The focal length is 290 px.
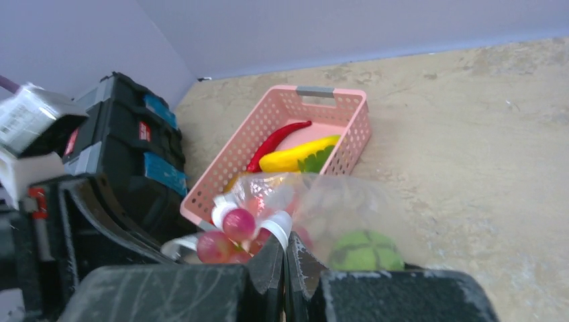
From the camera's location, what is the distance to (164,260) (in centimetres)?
23.0

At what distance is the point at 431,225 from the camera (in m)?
0.374

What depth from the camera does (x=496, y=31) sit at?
51.1cm

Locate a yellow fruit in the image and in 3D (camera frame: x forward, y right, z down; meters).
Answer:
(296, 157), at (0.452, 0.010, -0.010)

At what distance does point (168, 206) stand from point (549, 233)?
48.9 cm

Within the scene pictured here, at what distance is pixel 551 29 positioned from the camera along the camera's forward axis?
47.6 centimetres

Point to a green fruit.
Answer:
[366,251]

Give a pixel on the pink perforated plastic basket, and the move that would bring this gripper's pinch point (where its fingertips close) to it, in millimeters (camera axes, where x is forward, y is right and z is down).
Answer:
[224,164], offset (372, -114, -36)

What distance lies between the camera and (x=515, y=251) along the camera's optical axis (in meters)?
0.321

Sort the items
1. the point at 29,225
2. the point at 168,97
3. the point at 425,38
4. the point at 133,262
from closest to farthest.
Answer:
the point at 29,225
the point at 133,262
the point at 425,38
the point at 168,97

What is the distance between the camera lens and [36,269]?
185 millimetres

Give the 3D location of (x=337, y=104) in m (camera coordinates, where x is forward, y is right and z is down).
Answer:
(0.498, 0.082, -0.102)

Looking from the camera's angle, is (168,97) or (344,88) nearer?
(344,88)

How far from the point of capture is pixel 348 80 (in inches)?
24.36

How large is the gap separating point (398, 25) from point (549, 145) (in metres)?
0.341

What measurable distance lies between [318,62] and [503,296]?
1.903ft

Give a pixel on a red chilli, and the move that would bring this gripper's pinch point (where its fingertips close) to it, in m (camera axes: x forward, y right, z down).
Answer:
(275, 142), offset (0.428, -0.026, -0.079)

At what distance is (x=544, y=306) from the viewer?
0.284m

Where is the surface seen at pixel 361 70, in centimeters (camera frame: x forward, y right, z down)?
(62.0, 15.4, -20.2)

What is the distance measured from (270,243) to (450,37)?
0.599 meters

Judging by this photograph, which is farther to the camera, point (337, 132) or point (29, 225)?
point (337, 132)
